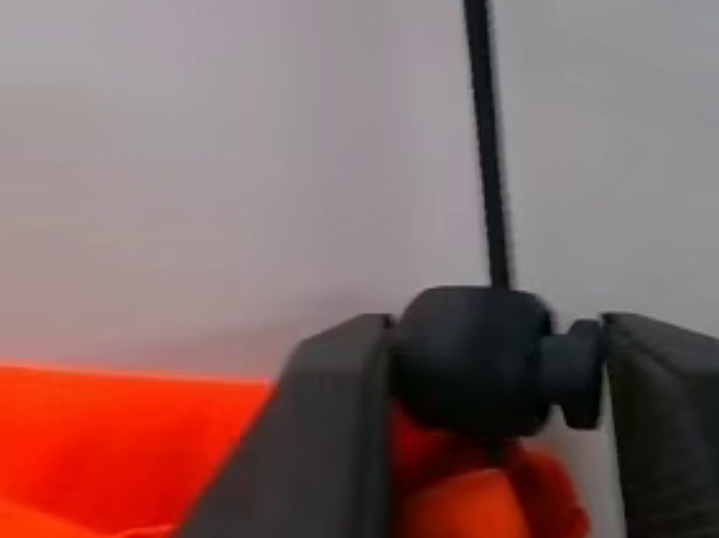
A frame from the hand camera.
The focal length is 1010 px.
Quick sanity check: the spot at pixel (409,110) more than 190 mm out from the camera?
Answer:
No.
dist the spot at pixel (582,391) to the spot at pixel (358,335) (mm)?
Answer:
21 mm.
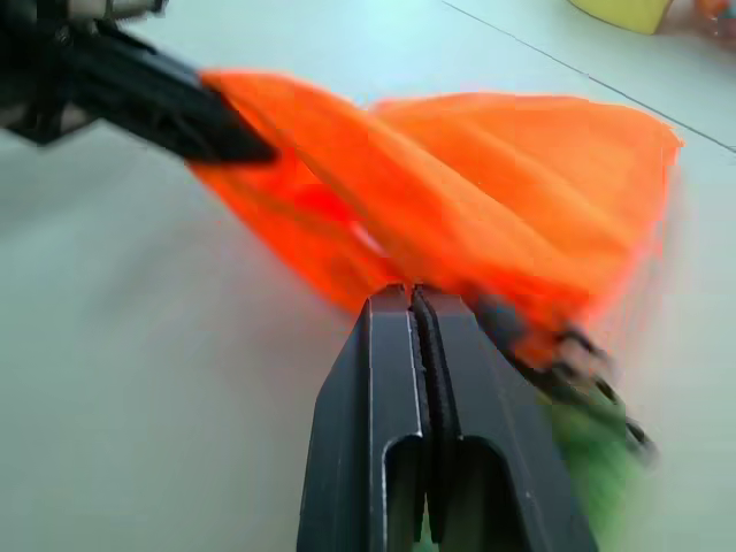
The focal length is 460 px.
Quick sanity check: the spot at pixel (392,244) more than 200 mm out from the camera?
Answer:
No.
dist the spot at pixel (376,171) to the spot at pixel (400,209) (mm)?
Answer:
14 mm.
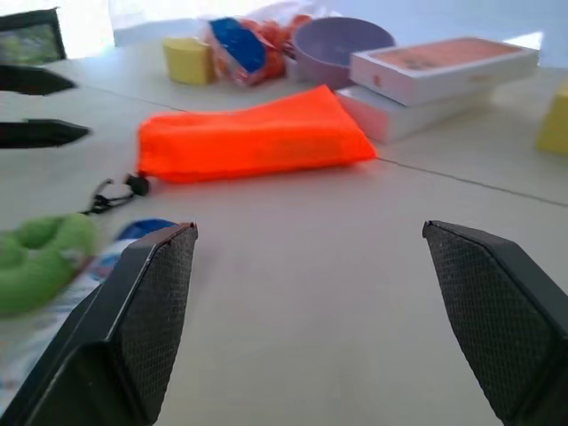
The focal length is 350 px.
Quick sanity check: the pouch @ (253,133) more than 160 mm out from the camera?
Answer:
Yes.
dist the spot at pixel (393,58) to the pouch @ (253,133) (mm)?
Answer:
187 mm.
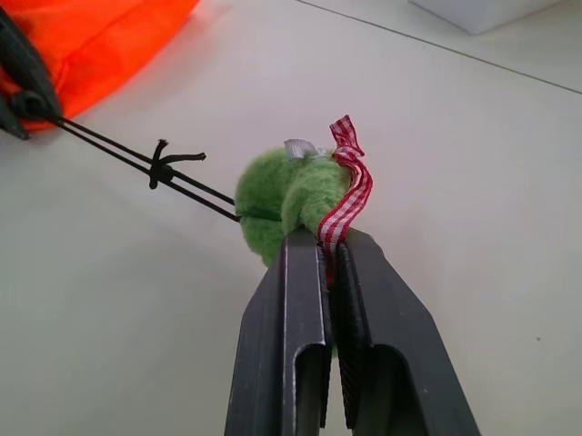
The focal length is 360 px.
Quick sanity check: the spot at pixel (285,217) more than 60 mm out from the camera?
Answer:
Yes.
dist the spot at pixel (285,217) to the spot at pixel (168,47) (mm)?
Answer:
251 mm.
